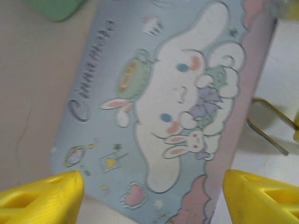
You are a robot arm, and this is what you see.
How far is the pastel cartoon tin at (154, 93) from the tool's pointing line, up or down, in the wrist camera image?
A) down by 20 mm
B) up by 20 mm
B
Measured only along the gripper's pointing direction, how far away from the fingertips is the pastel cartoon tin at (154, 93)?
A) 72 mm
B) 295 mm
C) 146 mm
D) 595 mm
A
